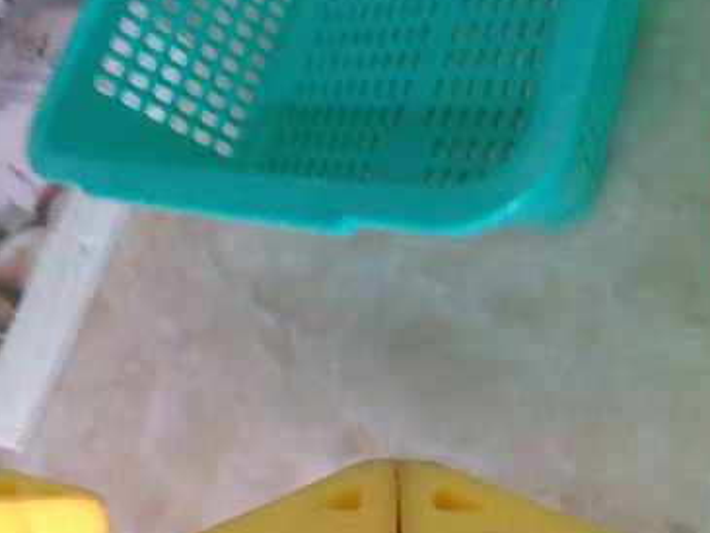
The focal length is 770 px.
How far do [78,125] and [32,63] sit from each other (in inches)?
8.30

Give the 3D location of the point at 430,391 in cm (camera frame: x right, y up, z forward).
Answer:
(3.0, -4.9, 30.7)

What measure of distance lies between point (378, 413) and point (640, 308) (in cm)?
11.3

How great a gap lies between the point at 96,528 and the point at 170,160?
202 millimetres

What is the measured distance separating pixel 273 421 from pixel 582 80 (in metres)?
0.22

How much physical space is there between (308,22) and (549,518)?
377 mm

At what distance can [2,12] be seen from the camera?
23.17 inches

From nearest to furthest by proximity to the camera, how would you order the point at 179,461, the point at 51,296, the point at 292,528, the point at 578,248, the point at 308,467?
the point at 292,528, the point at 578,248, the point at 308,467, the point at 179,461, the point at 51,296

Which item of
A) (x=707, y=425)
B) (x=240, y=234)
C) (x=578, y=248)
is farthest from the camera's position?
(x=240, y=234)

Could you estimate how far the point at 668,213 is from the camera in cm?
27.3

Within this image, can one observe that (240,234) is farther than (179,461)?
Yes

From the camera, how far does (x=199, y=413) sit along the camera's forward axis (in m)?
0.38

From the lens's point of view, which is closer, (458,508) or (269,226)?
(458,508)

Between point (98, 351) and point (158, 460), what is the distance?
87 mm

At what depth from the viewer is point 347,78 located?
388mm

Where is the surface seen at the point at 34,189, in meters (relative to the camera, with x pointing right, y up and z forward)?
(-0.189, 0.046, 0.456)

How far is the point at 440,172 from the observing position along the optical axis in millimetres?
335

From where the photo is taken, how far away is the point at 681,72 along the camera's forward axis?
0.941ft

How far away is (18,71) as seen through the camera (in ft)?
1.73

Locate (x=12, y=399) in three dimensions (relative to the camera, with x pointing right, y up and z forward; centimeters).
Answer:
(-18.7, -7.2, 43.2)

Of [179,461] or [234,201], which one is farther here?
[179,461]

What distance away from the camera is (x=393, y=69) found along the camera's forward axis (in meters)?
0.37

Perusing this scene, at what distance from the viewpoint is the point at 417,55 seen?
36.4 cm
